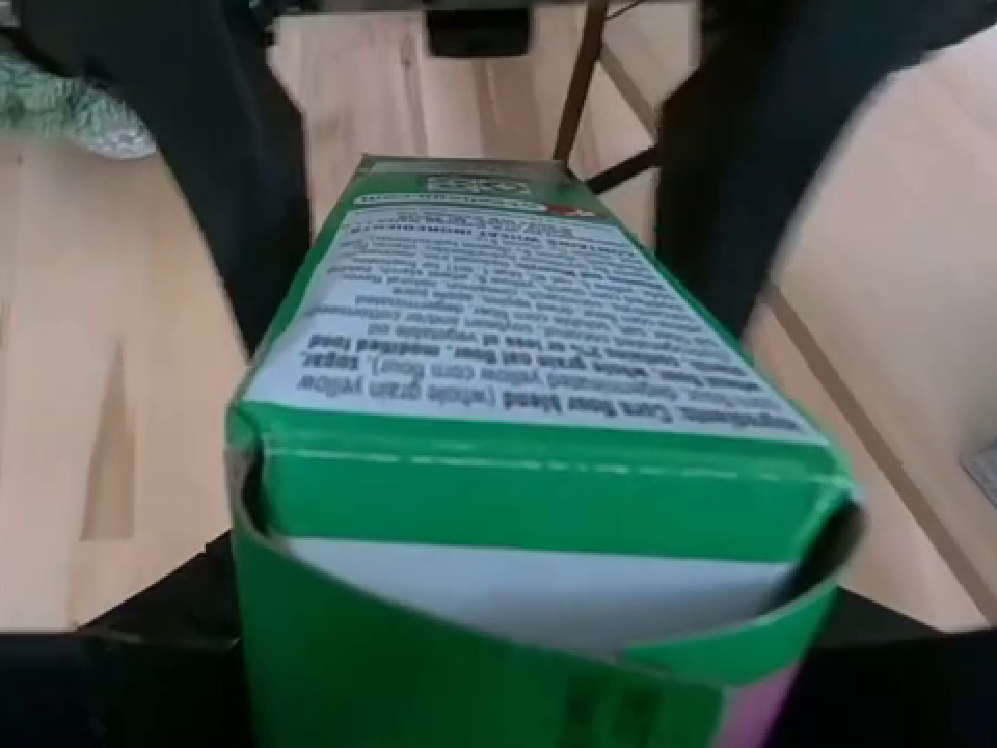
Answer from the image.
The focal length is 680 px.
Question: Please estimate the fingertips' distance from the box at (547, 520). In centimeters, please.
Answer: ~6.7cm

